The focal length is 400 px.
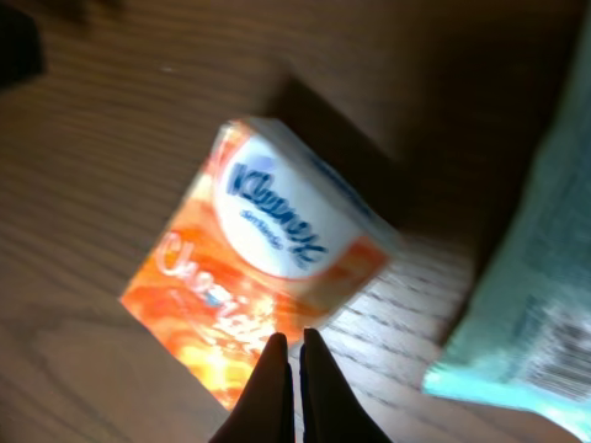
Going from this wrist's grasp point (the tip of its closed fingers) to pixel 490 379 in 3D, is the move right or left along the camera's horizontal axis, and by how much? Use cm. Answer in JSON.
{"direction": "right", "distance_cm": 5.0}

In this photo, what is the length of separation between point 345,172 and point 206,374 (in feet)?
0.233

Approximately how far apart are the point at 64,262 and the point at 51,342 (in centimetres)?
4.5

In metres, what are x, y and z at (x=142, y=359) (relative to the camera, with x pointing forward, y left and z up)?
(0.164, 0.064, -0.058)

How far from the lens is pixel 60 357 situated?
18.1 centimetres

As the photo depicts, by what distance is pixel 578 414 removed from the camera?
9.2 cm

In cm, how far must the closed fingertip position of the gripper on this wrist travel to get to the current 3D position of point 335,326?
4.0

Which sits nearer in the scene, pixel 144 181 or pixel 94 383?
pixel 144 181

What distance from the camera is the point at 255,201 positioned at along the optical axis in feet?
0.304

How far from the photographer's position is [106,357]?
0.560 feet

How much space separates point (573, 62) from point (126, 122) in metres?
0.130

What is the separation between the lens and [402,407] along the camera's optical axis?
132 mm

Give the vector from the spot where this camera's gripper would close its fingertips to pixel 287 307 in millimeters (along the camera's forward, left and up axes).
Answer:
(2, -1, 14)

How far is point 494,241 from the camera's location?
0.109m

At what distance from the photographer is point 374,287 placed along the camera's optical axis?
0.406ft

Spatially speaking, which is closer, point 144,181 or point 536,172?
point 536,172

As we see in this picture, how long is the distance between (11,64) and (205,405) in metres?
0.135

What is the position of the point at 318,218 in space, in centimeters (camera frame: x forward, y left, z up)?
(9.0, -0.5, 0.1)

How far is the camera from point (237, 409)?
0.062 meters

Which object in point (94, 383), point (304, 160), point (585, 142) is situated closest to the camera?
point (585, 142)

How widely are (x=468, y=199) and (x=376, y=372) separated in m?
0.063

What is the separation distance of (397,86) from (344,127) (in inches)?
0.69

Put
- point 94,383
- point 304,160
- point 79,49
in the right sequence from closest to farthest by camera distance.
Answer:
point 304,160, point 79,49, point 94,383

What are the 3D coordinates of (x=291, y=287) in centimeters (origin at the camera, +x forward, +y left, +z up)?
(9.5, 0.1, -1.6)

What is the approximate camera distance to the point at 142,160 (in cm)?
13.8

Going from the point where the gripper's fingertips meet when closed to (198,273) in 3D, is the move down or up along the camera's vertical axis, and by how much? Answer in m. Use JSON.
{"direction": "up", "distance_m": 0.021}

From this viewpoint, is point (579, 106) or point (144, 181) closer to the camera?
point (579, 106)
